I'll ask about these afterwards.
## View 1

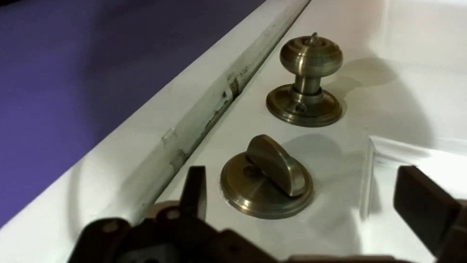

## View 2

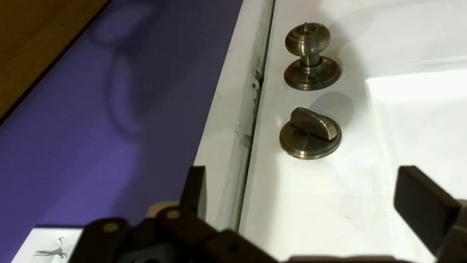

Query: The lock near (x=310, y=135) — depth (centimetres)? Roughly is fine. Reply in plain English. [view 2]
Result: The picture puts the lock near (x=310, y=135) at a depth of 35 centimetres.
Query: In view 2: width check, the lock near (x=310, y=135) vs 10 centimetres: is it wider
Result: no
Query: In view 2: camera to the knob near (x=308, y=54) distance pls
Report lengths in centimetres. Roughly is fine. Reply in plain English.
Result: The knob near (x=308, y=54) appears at a camera distance of 40 centimetres.
